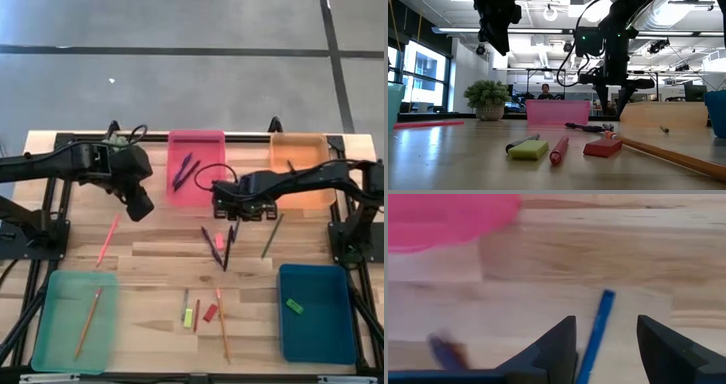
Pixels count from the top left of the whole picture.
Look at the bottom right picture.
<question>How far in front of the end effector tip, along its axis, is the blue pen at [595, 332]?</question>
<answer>1.0 in</answer>
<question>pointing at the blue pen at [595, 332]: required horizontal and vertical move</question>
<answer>Left 0.2 in / down 0.8 in</answer>
